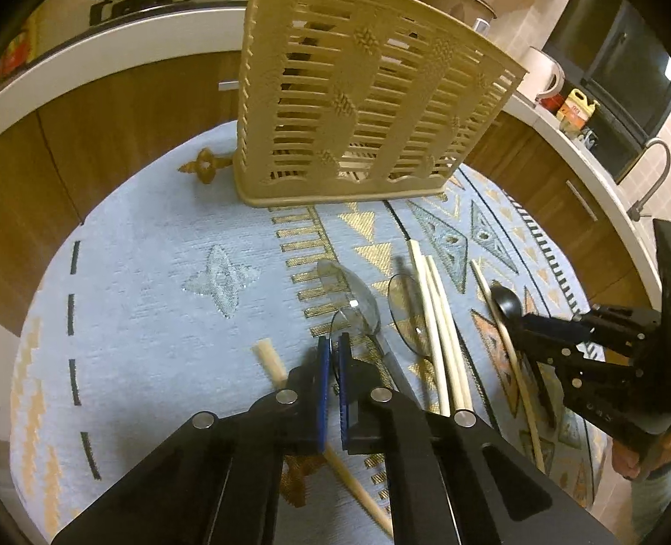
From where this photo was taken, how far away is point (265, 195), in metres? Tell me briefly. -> Point (265, 195) sits 0.16 m from the camera.
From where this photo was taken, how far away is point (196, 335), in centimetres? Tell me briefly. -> The range from the camera to point (196, 335) is 12 cm.
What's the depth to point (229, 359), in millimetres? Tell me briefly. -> Point (229, 359) lies at roughly 118 mm from the camera.
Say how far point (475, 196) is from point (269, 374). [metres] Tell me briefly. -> The segment joining point (475, 196) and point (269, 374) has a length of 0.26 m.
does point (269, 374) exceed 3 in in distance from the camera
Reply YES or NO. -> YES.
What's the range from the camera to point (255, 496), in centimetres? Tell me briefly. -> Point (255, 496) sits 4 cm from the camera.
